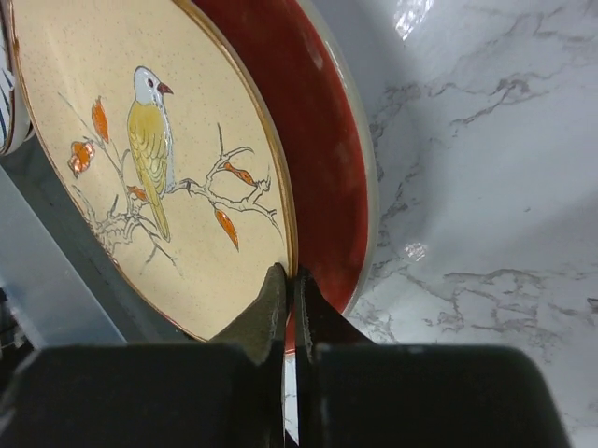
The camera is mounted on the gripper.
* **camera-to-spot at 384,104 distance:** 5.4 inches
* **depth at the spot at 194,144:** 6.2 inches
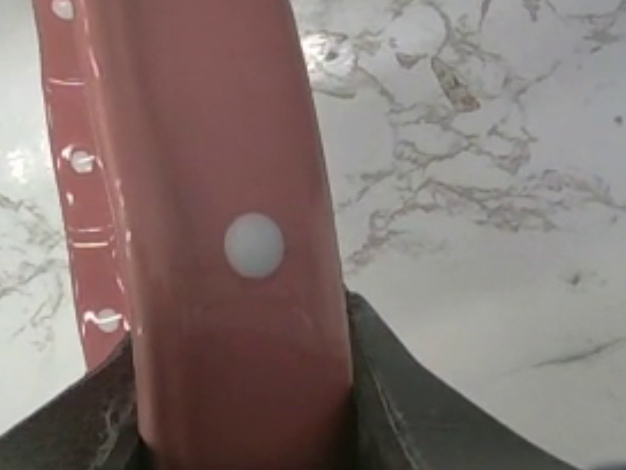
* **camera-to-spot at 127,400 distance:** 3.9 inches
* **depth at the spot at 170,280:** 3.4 inches
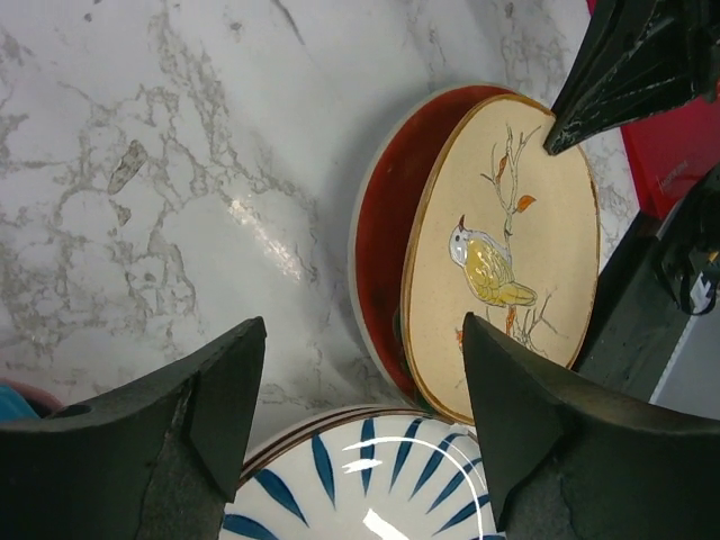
* **camera-to-spot at 541,126 distance:** 10.8 inches
* **depth at the spot at 504,178:** 10.8 inches
